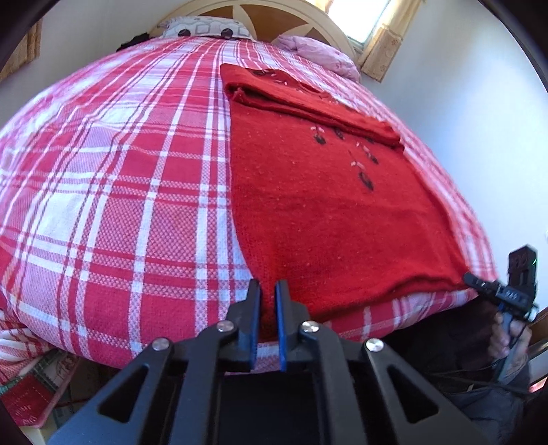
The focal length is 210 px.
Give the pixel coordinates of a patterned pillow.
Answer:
(205,29)

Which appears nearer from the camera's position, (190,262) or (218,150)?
(190,262)

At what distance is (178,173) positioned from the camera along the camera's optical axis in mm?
161

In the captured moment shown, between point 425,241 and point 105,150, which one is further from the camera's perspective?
point 425,241

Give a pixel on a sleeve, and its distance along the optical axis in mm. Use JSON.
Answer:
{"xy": [308, 106], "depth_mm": 307}

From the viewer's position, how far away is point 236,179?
0.168 meters

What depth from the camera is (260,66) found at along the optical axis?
464 mm

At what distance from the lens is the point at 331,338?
72 mm

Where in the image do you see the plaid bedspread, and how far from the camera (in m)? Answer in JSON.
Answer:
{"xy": [120, 205], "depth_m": 0.128}

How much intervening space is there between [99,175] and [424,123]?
2.302 metres

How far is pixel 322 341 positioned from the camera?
0.230 feet

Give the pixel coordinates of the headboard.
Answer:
[274, 13]

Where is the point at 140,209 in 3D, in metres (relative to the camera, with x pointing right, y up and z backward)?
(-0.093, 0.018, -0.133)

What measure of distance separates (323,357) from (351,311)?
3.74 inches

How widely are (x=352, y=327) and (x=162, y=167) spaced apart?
0.204m

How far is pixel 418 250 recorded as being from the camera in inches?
7.82

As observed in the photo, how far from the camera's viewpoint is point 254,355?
0.068m

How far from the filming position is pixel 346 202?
0.646 ft

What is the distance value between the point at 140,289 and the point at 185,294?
0.029 metres

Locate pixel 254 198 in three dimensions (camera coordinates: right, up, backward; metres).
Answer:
(-0.010, 0.028, -0.162)

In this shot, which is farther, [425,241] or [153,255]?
[425,241]
